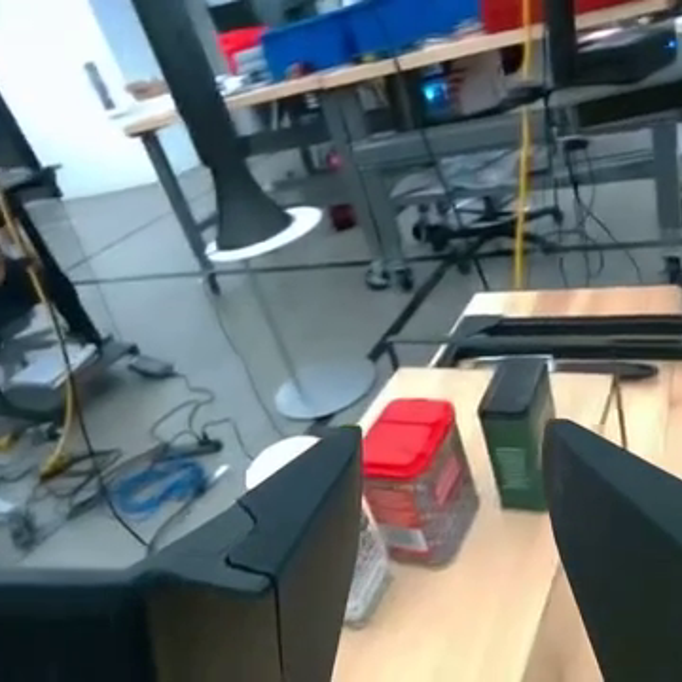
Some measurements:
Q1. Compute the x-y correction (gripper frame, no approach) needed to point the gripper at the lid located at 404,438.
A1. 1.0 cm to the left and 11.7 cm down.

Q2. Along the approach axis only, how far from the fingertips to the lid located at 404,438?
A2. About 22.3 cm.

